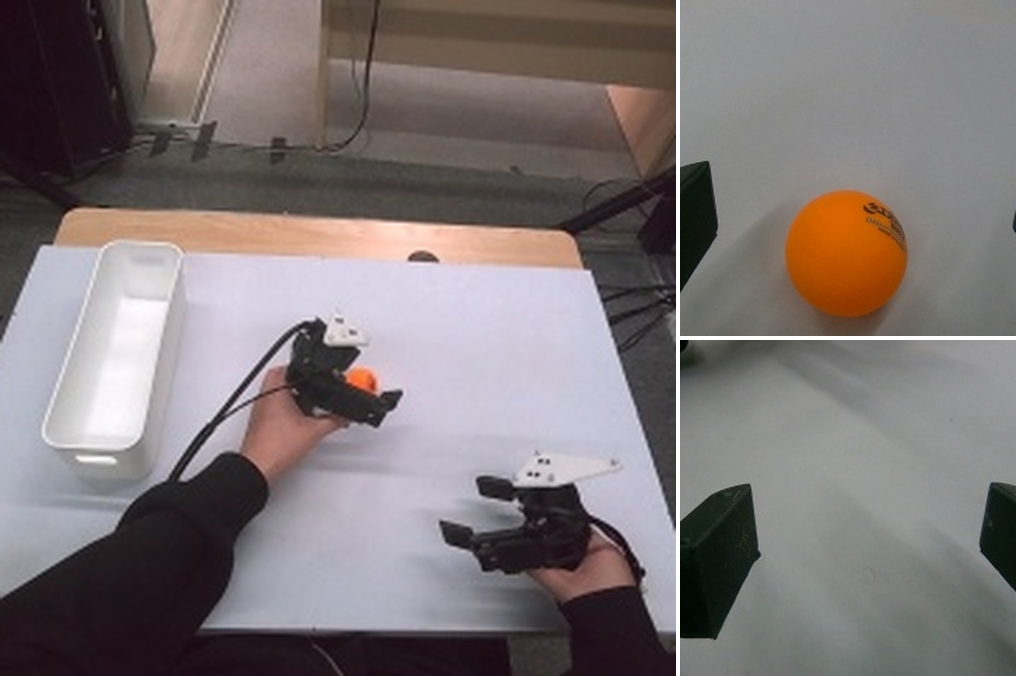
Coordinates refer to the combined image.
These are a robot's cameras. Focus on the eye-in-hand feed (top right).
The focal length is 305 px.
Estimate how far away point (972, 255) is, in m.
0.127
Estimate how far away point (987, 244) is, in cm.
13.1
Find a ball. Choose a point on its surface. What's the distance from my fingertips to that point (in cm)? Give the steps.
Where the fingertips would meet: pixel (859, 173), depth ~ 11.2 cm
Ball: pixel (848, 252), depth ~ 8.7 cm
Ahead = object depth - fingertip depth = 8.7 - 11.2 = -2.5 cm
Right of the fingertips ~ -0.5 cm
Down from the fingertips ~ 2.2 cm
Distance = sqrt(ahead**2 + right**2 + down**2) = sqrt((-2.5)**2 + (-0.5)**2 + 2.2**2) = 3.4 cm
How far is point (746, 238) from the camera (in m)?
0.122
